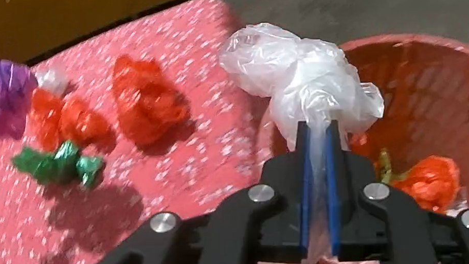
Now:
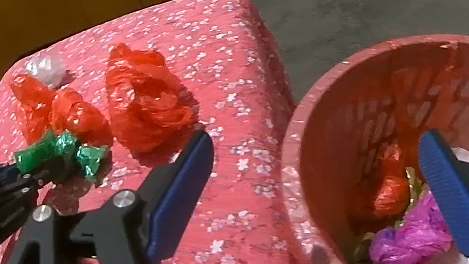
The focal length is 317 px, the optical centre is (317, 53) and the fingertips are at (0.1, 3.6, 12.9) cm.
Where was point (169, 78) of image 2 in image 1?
[166, 82]
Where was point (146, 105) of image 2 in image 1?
[149, 104]
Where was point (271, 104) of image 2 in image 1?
[249, 100]
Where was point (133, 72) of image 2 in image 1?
[138, 77]
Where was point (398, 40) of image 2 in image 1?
[357, 41]
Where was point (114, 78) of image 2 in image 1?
[121, 83]
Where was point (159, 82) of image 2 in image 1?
[158, 85]
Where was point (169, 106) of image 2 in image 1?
[168, 105]
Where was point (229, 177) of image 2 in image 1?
[216, 161]
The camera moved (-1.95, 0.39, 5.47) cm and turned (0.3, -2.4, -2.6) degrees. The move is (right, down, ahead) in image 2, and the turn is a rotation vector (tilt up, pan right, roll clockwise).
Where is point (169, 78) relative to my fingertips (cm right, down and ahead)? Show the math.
Match in image 1: (166, 82)
Lens distortion: too large to triangulate
Estimated depth ≈ 25.0 cm
Right of the camera ≈ -12.7 cm
Down from the camera ≈ 2.1 cm
From the fingertips = (right, down, depth) − fingertips = (-12.7, 2.1, 25.0) − (0.1, 3.6, 12.9) = (-12.8, -1.5, 12.1) cm
Would the fingertips close on that exact spot? no
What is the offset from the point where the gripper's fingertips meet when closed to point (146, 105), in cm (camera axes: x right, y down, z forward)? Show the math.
Match in image 1: (149, 104)
Lens distortion: too large to triangulate
Estimated depth ≈ 21.5 cm
Right of the camera ≈ -13.1 cm
Down from the camera ≈ 4.0 cm
From the fingertips = (right, down, depth) − fingertips = (-13.1, 4.0, 21.5) − (0.1, 3.6, 12.9) = (-13.2, 0.4, 8.6) cm
Would the fingertips close on that exact spot? no
